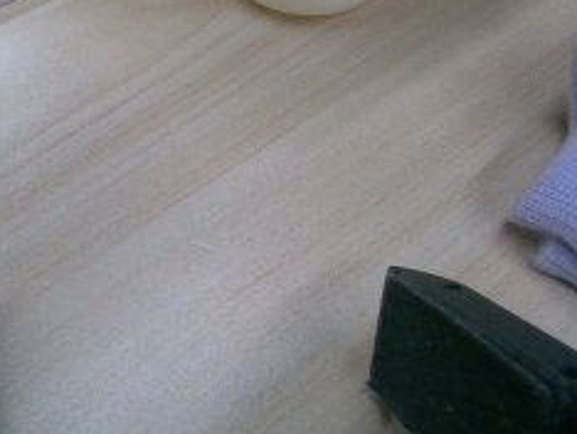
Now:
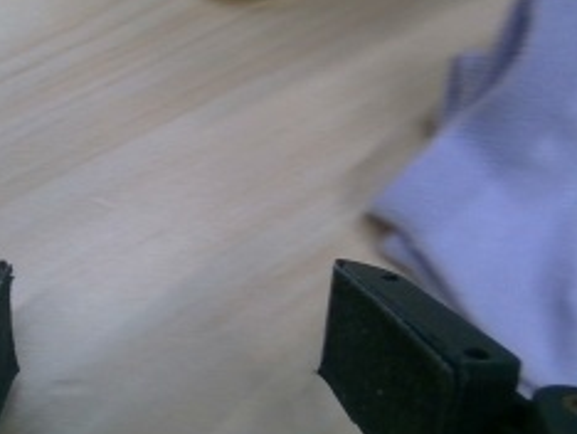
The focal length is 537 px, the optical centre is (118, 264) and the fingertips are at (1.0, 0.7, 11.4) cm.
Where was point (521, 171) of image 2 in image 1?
out of view
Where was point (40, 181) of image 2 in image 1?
[132, 229]
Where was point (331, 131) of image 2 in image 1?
[442, 139]
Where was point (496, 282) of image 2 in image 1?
out of view
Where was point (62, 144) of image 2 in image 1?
[150, 187]
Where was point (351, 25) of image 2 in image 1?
[441, 27]
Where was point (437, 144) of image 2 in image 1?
out of view
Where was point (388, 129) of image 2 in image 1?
[509, 128]
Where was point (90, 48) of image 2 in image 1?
[165, 87]
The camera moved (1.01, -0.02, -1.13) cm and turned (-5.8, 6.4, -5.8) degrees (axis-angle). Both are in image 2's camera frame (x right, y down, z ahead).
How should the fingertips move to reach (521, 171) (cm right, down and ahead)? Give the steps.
Match in image 1: out of view, so can't triangulate
Depth by eye ≈ 15.3 cm
Right of the camera = (x - centre x) * depth / focal length = (521 - 118) * 15.3 / 537 = 11.5 cm
Down from the camera = (y - centre y) * depth / focal length = (171 - 264) * 15.3 / 537 = -2.6 cm
From the fingertips = (right, down, depth) - fingertips = (11.5, -2.6, 15.3) - (1.0, 0.7, 11.4) = (10.5, -3.3, 3.9) cm
Between the fingers? no
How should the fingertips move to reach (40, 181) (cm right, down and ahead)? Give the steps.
Match in image 1: (132, 229)
Lens distortion: small
With the camera's turn undone = (132, 229) rotated by (5.8, -6.4, 5.8) degrees = (78, 172)
Parallax in x = 78 - 40 = 38 px
Pixels from centre = 78 - 118 = -40 px
Depth = (focal length * move right - pixels from centre * move ahead) / parallax = (537 * 1.01 - (-40) * (-1.13)) / 38 = (542.37 - 45.2) / 38 = 497.17 / 38 = 13.1 cm
Right of the camera = (x - centre x) * depth / focal length = (40 - 118) * 13.1 / 537 = -1.9 cm
Down from the camera = (y - centre y) * depth / focal length = (181 - 264) * 13.1 / 537 = -2.0 cm
From the fingertips = (right, down, depth) - fingertips = (-1.9, -2.0, 13.1) - (1.0, 0.7, 11.4) = (-2.9, -2.7, 1.7) cm
Between the fingers? no
